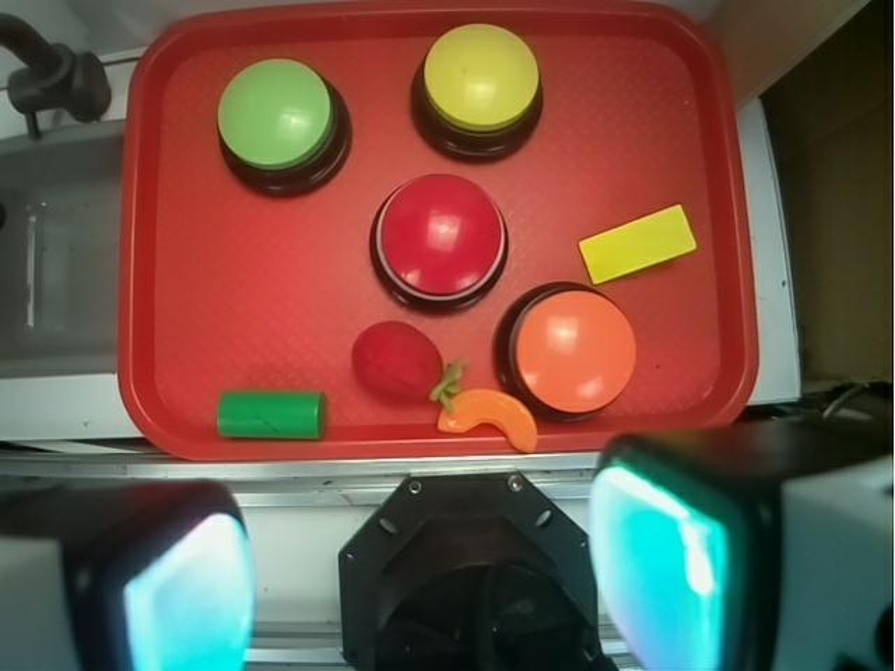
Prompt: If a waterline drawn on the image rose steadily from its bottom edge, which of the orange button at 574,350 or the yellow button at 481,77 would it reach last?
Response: the yellow button

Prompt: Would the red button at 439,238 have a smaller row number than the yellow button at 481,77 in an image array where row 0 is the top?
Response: no

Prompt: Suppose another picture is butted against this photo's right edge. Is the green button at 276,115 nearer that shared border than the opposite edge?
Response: no

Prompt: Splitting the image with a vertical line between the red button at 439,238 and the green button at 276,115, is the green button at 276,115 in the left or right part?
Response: left

